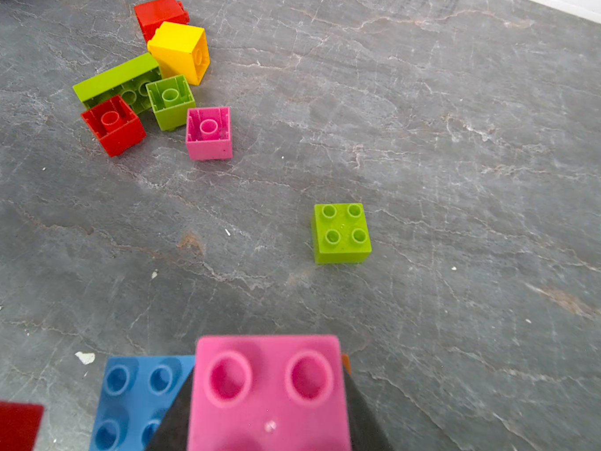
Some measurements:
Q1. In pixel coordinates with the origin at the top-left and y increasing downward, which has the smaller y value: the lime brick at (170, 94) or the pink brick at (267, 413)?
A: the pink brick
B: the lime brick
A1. B: the lime brick

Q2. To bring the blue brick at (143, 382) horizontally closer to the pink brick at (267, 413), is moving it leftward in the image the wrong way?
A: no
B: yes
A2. B: yes

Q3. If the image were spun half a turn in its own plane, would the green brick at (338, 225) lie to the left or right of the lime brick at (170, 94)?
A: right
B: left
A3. B: left

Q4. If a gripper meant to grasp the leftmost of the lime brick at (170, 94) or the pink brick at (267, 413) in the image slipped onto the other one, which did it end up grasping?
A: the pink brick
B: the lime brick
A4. A: the pink brick

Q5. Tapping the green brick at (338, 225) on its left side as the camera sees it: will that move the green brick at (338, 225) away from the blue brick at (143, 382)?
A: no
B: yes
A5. B: yes

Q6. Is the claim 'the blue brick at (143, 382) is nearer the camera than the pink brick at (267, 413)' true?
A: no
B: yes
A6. A: no

